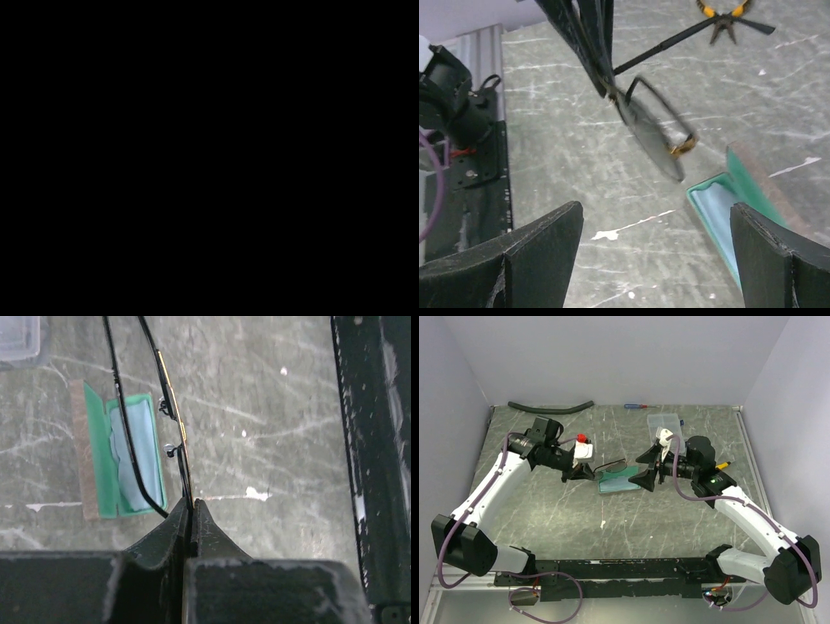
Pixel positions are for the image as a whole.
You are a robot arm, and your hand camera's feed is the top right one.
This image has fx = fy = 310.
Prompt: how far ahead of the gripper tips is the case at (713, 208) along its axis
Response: 14.2 centimeters.

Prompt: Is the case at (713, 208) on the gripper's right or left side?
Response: Right.

